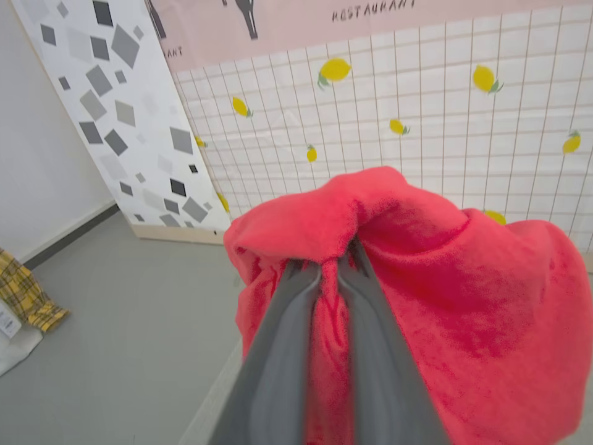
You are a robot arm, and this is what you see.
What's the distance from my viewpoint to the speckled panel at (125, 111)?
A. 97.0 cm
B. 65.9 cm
A

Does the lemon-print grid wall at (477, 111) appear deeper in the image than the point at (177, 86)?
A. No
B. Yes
A

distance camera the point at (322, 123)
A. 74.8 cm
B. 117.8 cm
A

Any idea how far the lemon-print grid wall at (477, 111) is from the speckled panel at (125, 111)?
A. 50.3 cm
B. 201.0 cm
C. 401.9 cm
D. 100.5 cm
D

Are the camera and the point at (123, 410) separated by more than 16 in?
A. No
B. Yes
B

